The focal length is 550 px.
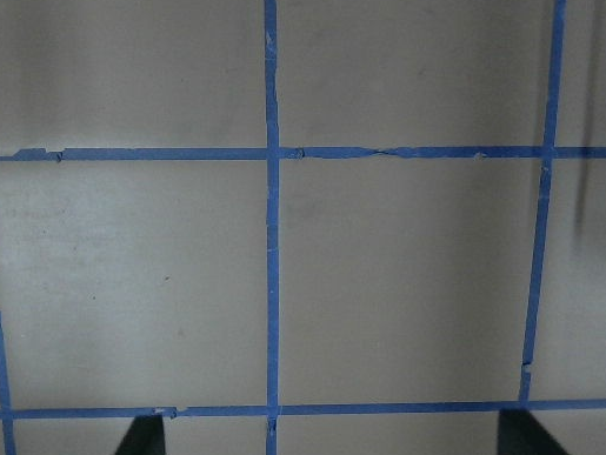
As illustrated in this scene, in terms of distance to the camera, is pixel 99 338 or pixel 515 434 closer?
pixel 515 434

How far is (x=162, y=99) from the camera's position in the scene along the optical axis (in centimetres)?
45.0

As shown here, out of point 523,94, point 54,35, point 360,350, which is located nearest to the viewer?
point 54,35

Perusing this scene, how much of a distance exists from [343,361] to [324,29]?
0.959 feet

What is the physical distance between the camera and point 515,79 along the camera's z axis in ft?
1.525

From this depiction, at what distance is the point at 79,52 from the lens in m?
0.439

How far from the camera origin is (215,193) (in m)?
0.469

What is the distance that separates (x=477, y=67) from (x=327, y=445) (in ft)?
1.206

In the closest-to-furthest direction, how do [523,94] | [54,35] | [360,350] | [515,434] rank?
[515,434], [54,35], [523,94], [360,350]

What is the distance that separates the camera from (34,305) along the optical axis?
1.571ft

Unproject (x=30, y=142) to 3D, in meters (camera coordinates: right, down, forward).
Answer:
(-0.228, -0.071, 0.451)

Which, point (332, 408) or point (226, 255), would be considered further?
point (332, 408)

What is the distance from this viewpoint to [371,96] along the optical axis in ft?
1.511

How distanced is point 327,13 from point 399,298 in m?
0.253

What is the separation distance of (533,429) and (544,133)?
39.7 cm

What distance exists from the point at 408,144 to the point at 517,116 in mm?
95

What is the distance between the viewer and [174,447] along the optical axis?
515mm

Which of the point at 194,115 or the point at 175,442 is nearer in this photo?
the point at 194,115

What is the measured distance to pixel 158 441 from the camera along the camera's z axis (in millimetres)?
138

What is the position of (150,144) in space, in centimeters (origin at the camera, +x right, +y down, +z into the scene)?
(-12.9, -7.0, 45.7)

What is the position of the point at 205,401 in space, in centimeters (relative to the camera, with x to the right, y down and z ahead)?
(-9.1, 16.2, 50.7)

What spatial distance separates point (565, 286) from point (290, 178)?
0.885 feet

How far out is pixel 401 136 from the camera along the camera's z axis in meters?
0.469
